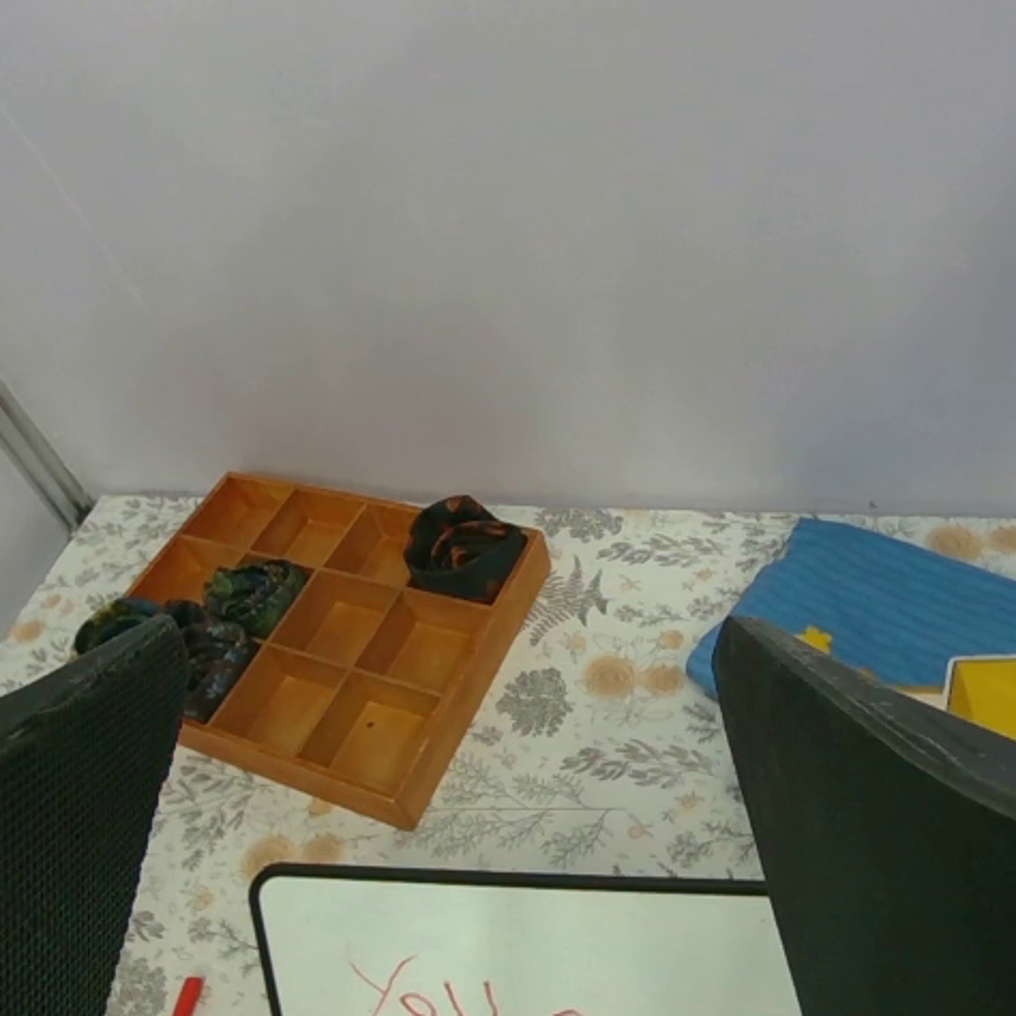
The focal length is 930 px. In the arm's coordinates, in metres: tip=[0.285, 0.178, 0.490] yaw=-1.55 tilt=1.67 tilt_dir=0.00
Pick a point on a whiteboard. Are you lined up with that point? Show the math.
Whiteboard: at (395, 948)
Spot straight below the gripper: below the image
Gap right in the image: about -0.111 m
Gap up in the image: about 0.080 m
Image right, in the arm's axes = (cos(yaw), sin(yaw)) = (cos(-1.55), sin(-1.55)) = (0.021, -1.000)
Image up, in the arm's axes = (-sin(yaw), cos(yaw)) = (1.000, 0.021)
Move = gap right * image right + gap up * image up = -0.111 * (0.021, -1.000) + 0.080 * (1.000, 0.021) = (0.078, 0.113) m
New position = tip + move = (0.285, 0.178) + (0.078, 0.113) = (0.363, 0.291) m
Length of the move = sqrt(0.078^2 + 0.113^2) = 0.137 m
Lined up (within 0.02 m)? 0.137 >= 0.02, so no
